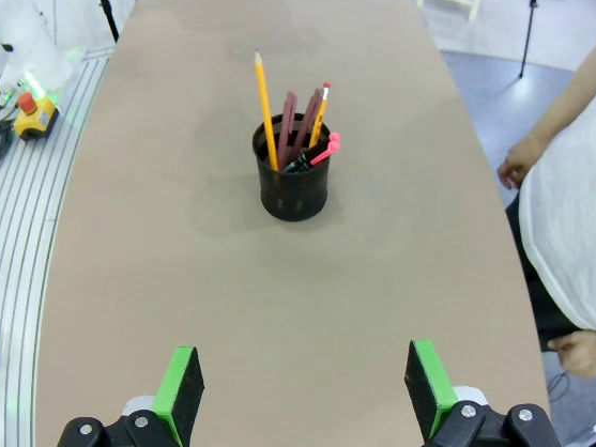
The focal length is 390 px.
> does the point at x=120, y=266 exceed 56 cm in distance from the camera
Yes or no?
no
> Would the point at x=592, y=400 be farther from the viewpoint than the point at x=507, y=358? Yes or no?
yes
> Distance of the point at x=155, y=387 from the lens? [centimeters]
Roughly 37.0 cm.
